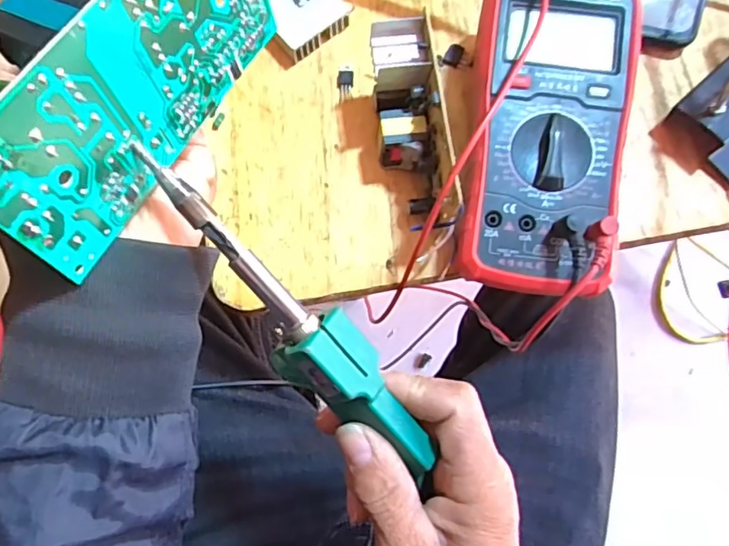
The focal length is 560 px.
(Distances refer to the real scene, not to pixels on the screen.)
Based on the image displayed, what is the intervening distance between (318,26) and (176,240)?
0.198 m

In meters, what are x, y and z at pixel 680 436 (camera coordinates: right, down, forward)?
(0.471, 0.244, 0.828)

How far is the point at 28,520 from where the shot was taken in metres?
0.201

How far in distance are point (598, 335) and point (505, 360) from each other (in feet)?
0.310

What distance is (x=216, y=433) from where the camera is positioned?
402 millimetres

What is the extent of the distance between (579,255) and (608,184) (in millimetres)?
54

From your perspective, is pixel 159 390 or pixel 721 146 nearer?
pixel 159 390

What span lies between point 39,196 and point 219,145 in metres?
0.187

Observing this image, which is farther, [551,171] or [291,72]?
[291,72]

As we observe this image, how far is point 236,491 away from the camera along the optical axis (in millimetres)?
398

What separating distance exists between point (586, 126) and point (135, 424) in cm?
27.6

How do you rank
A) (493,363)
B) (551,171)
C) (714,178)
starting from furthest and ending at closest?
(493,363)
(714,178)
(551,171)

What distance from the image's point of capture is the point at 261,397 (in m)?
0.410

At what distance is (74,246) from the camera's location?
0.675 ft

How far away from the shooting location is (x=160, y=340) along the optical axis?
228 mm

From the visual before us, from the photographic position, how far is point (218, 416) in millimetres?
404

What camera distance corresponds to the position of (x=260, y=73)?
37.3cm

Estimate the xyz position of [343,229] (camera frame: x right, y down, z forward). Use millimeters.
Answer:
(-13, -27, 350)

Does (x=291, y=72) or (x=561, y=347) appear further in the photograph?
(x=561, y=347)

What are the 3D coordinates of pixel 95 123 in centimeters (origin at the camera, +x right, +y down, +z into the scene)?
(-9.3, -5.2, 19.3)

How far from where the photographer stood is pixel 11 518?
20.1 cm

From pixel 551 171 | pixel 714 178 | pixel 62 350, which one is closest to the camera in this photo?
pixel 62 350

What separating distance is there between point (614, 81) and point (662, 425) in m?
0.709
